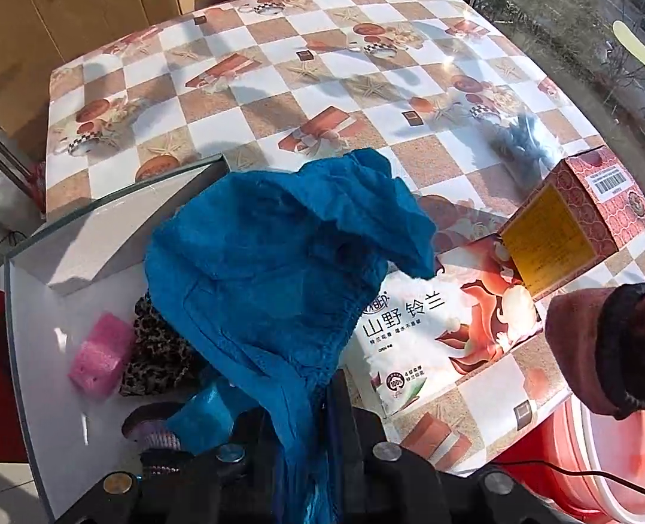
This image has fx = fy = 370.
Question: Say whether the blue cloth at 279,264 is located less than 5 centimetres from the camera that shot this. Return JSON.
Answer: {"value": false}

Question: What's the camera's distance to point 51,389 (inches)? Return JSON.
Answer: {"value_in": 9}

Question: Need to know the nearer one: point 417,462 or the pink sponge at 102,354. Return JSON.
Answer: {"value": "point 417,462"}

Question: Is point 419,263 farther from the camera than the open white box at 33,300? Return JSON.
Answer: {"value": false}

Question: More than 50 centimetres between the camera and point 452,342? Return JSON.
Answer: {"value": false}

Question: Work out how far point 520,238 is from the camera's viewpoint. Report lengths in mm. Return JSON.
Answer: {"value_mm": 296}

